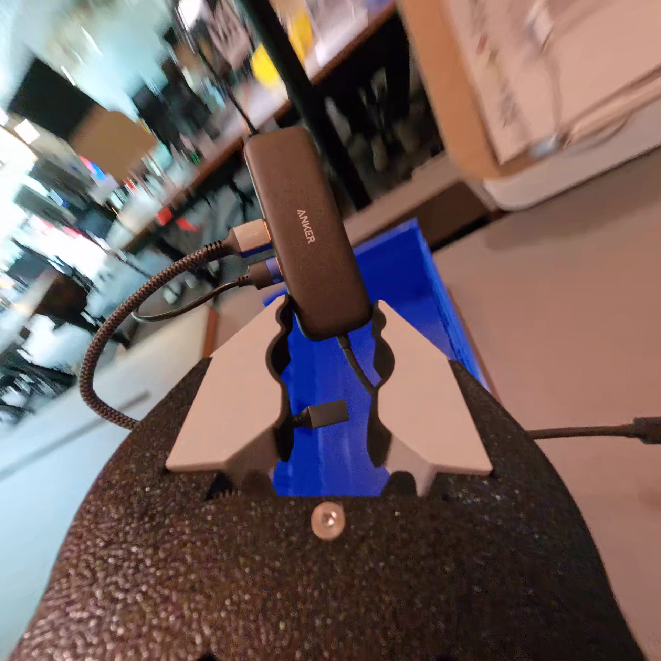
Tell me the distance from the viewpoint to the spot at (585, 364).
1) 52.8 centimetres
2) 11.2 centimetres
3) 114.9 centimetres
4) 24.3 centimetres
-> 4
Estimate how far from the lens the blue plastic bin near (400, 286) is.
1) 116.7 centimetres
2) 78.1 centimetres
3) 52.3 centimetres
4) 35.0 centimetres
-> 4
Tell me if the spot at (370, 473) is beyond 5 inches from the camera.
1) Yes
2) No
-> 1
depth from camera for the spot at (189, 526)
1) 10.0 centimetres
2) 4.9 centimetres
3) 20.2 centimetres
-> 2
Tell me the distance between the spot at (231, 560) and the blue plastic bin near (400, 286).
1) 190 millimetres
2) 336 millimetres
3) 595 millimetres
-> 2
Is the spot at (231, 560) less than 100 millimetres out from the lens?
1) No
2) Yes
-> 2
